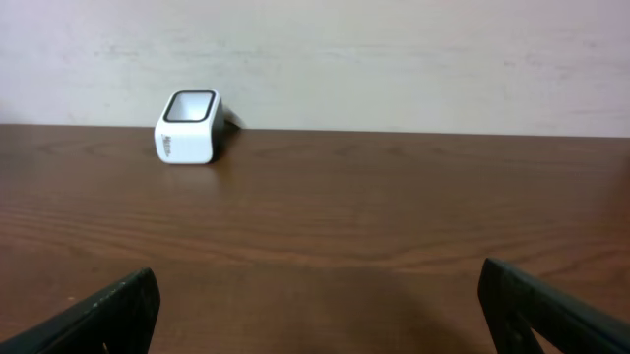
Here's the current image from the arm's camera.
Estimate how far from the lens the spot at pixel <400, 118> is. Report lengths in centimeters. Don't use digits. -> fifty-nine centimetres
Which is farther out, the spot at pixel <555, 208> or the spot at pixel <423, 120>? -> the spot at pixel <423, 120>
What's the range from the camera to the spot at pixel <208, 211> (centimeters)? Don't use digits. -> forty centimetres
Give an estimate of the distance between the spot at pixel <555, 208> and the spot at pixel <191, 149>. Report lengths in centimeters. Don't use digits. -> fifty centimetres
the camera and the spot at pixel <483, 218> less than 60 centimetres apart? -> yes
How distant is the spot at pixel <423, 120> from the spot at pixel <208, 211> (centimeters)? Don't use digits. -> forty-one centimetres
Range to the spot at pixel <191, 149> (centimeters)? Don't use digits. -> forty-nine centimetres
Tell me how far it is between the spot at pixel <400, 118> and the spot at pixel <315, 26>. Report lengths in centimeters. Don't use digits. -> twenty-two centimetres
